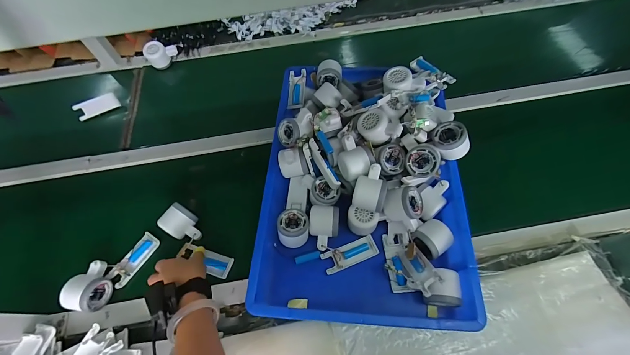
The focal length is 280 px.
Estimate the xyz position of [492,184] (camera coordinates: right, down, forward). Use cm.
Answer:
(48.2, 1.8, 76.1)

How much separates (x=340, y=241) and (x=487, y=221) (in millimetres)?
507

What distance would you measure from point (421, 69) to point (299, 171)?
14.81 inches

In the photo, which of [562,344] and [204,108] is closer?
[562,344]

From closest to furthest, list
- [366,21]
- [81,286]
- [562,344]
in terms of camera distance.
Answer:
[562,344], [81,286], [366,21]

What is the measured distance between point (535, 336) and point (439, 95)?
0.474 meters

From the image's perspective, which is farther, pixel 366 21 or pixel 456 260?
pixel 366 21

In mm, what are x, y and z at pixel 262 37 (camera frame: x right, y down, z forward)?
(-160, -427, 860)

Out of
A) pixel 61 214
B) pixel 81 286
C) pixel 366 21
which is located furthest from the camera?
pixel 366 21

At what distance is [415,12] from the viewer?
2.863 feet

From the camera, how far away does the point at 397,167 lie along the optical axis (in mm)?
535

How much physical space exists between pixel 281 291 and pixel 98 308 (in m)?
0.325

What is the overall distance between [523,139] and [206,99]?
0.816 m

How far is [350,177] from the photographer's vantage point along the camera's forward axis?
0.517m

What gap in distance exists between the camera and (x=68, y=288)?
0.488 meters

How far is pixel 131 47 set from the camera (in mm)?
848

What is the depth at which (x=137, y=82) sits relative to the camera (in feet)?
2.605

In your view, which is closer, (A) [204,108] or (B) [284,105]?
(B) [284,105]

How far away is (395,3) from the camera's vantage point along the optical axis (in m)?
0.895

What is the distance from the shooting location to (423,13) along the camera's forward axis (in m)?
0.866

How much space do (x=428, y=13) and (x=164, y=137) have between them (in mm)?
856

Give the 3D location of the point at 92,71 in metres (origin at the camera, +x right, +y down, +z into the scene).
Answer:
(-0.651, -0.309, 0.825)

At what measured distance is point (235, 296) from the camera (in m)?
0.521
